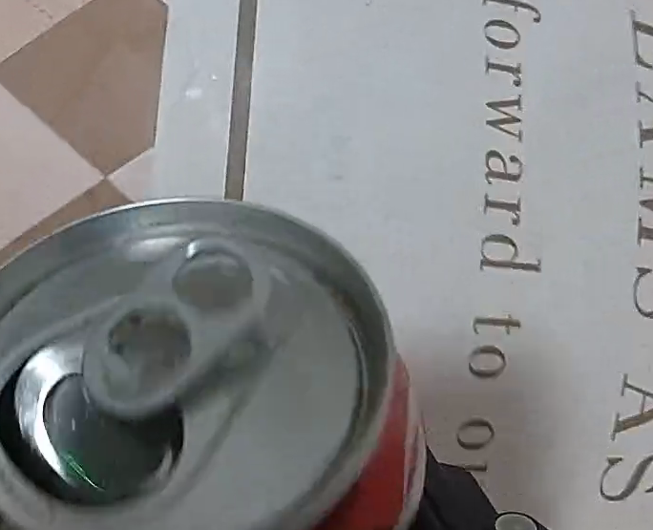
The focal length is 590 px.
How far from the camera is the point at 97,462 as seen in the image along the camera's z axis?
0.062m

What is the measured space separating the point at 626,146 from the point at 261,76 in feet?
0.361

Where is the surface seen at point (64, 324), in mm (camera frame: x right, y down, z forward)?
(-33, 8, 69)

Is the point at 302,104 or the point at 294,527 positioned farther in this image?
the point at 302,104

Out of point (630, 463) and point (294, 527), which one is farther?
point (630, 463)

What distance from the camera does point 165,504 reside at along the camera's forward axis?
0.060 metres

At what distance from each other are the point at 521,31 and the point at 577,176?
1.72 inches

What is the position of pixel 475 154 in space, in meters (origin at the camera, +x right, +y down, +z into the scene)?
(0.041, -0.029, 0.154)

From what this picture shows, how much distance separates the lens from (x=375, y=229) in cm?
15.1

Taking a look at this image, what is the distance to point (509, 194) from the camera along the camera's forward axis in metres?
0.155

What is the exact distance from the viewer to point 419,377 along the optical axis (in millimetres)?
153

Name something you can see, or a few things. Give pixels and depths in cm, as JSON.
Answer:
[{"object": "red drink can", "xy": [168, 431], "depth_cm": 6.4}]

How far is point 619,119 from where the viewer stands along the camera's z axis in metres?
0.159

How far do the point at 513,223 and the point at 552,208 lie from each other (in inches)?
0.53

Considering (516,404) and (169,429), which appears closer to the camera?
(169,429)

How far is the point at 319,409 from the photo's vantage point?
0.227ft

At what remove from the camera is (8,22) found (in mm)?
140
